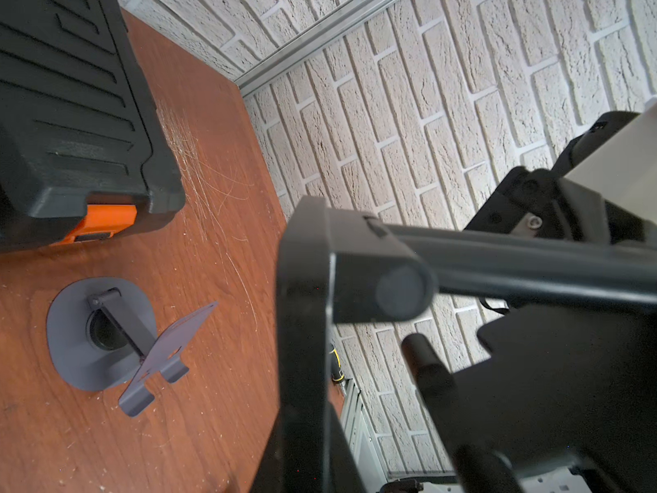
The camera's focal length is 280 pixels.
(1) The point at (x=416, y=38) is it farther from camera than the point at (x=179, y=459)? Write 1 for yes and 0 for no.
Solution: 1
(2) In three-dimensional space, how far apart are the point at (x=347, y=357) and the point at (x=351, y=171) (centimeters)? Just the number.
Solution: 41.3
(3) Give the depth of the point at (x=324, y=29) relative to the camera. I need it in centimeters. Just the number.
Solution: 57.9
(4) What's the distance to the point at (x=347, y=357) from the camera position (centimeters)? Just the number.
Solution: 67.8
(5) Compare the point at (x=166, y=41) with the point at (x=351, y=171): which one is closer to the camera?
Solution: point at (x=166, y=41)
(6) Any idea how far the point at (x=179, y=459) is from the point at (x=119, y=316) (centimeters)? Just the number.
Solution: 13.5
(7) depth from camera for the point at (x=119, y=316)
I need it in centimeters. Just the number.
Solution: 20.1
